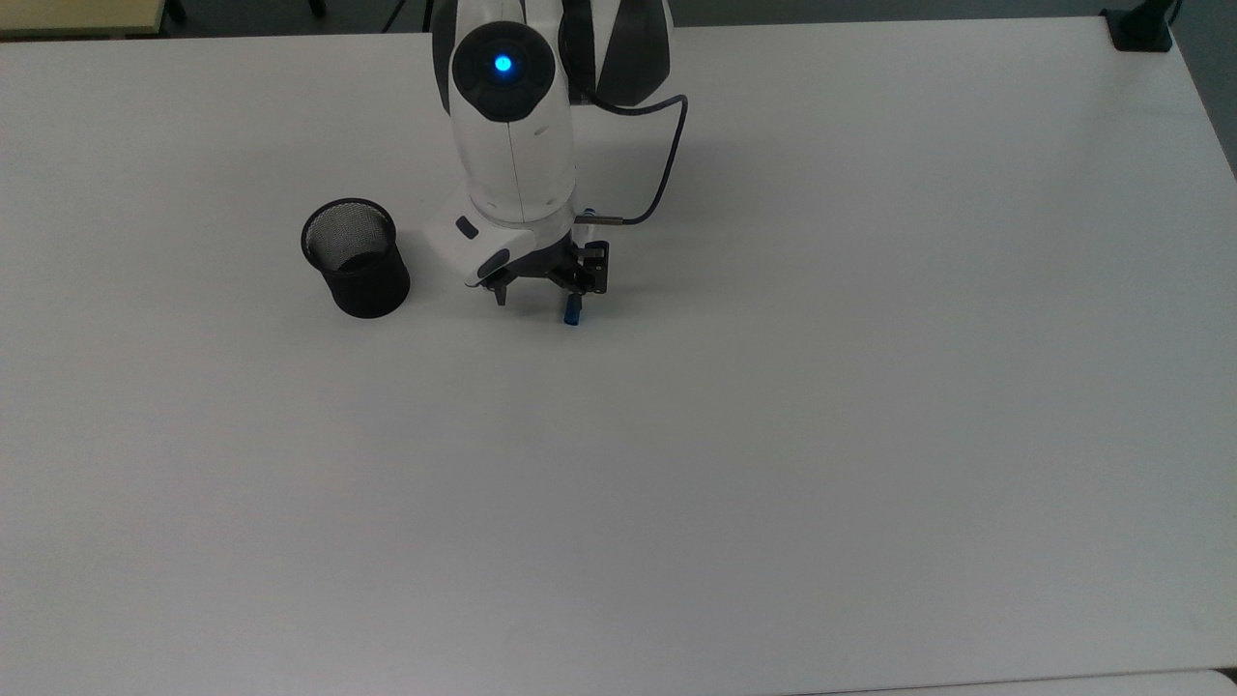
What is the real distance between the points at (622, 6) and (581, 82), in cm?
6.2
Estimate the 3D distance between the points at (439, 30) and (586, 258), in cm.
24.4
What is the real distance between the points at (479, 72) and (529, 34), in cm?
4.3
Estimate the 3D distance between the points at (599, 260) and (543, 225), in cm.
12.3
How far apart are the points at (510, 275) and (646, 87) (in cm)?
22.7
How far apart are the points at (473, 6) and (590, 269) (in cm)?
26.6
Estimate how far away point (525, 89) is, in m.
0.56
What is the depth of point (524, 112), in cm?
56.7
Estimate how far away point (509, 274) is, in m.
0.80
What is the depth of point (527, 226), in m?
0.68
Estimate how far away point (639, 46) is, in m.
0.63
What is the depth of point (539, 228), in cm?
68.2
